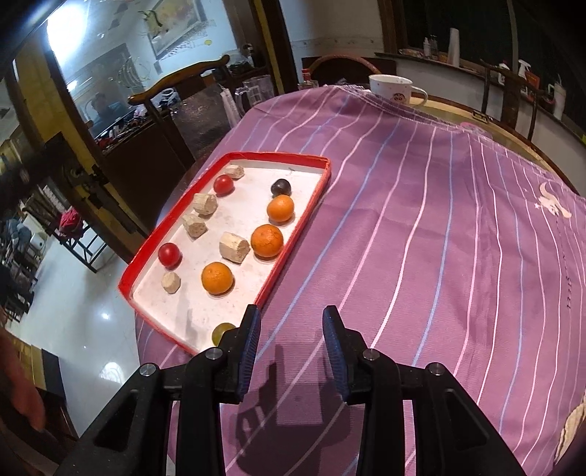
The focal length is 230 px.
[INFO] the beige chunk located at 234,248 aperture needed: 0.034m.
[INFO] greater camera distance (the white mug located at 393,88, the tray): The white mug.
[INFO] Distance (the tray located at 188,314, the white mug located at 393,88): 0.545m.
[INFO] depth of the cloth located at 438,245: 0.216m.
